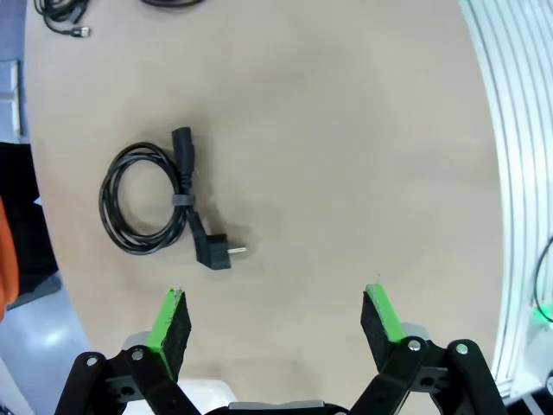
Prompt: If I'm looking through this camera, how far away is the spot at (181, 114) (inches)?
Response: I'd estimate 12.6 inches.

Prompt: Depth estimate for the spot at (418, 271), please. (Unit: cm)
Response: 31.2 centimetres or so.

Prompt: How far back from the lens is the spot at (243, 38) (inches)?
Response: About 11.6 inches.

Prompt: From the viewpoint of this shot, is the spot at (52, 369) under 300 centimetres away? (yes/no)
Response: Yes

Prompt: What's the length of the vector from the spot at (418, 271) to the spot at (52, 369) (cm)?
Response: Roughly 261.1 centimetres.

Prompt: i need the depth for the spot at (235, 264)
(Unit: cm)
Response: Estimated at 34.3 centimetres.

